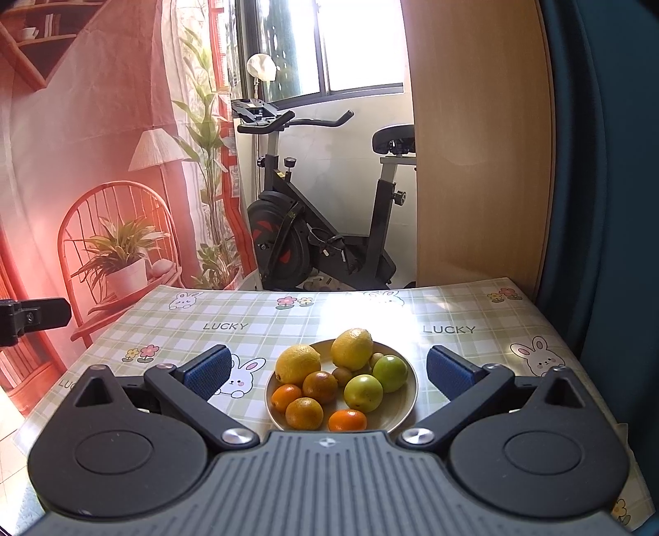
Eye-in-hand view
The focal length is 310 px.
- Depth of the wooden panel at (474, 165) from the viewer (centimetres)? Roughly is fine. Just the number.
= 56
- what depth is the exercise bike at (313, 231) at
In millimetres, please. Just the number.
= 1085
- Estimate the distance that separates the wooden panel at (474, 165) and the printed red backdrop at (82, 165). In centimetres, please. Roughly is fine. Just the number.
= 95
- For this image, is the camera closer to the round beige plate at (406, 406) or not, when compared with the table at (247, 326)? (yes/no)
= Yes.
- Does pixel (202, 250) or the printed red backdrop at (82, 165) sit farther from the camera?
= pixel (202, 250)
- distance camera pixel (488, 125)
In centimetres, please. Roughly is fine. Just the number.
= 50
